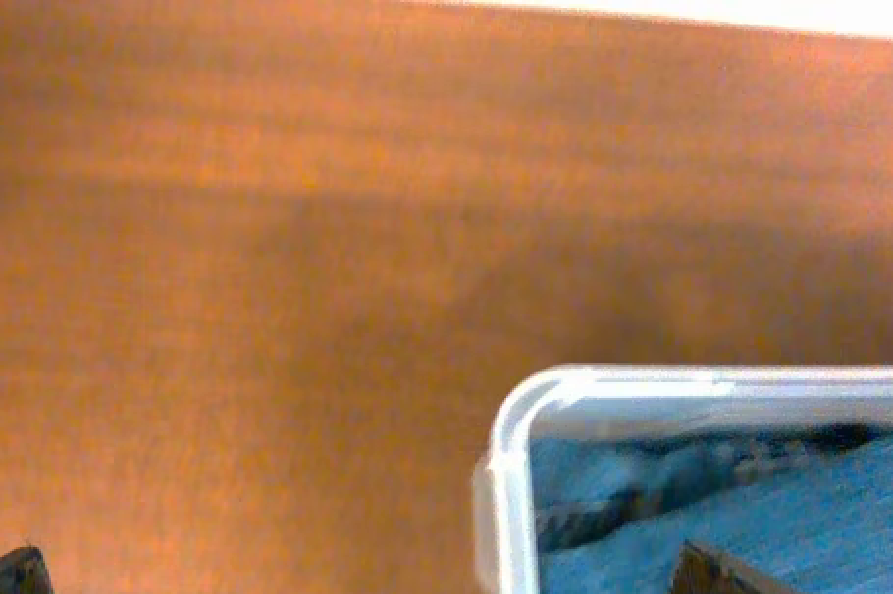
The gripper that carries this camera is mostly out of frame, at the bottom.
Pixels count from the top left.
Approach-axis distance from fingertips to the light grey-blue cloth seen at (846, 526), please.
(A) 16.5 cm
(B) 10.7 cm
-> B
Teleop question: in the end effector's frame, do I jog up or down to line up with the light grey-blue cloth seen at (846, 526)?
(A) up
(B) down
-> B
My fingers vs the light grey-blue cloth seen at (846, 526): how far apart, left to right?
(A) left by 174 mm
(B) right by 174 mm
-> B
